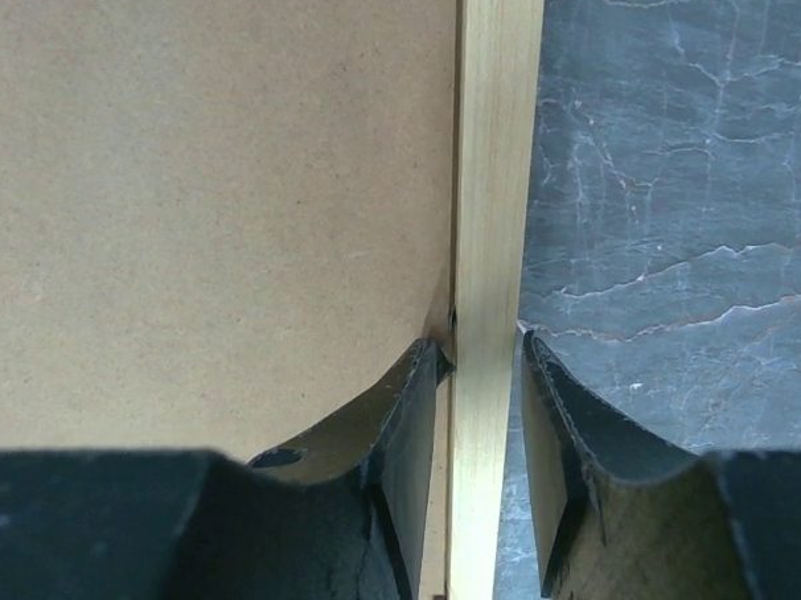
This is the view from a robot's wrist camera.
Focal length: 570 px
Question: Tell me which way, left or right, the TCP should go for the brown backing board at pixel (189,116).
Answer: Easy: left.

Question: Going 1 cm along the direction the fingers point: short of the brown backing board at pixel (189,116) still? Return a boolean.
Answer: true

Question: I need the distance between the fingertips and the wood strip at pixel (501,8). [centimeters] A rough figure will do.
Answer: 8 cm.

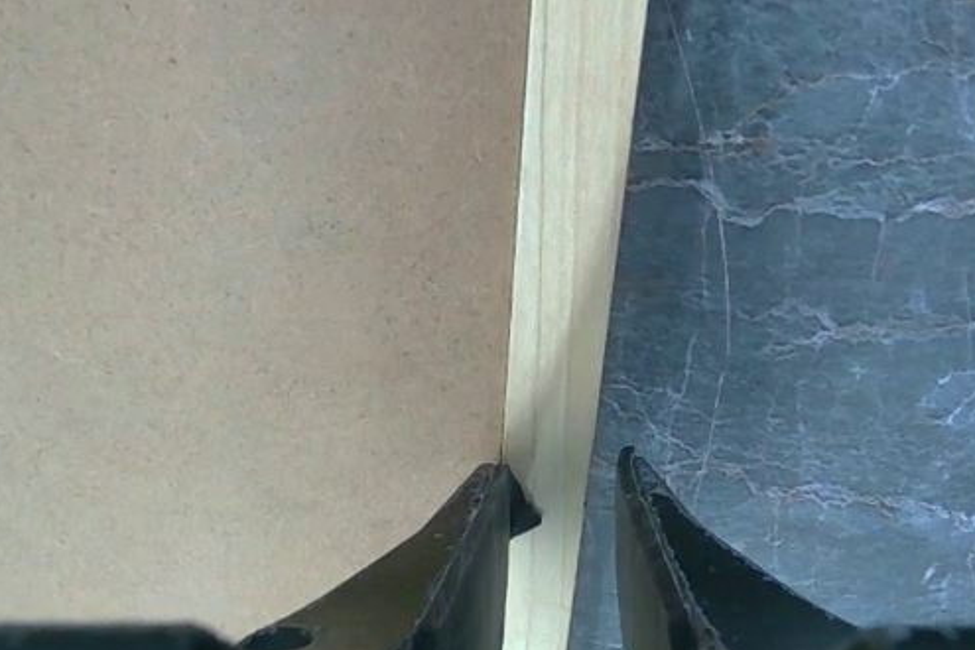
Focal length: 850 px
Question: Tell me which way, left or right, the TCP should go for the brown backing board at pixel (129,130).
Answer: Easy: left.

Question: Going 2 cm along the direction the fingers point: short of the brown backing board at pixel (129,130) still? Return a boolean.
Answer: true

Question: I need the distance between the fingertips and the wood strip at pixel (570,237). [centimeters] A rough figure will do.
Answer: 4 cm.

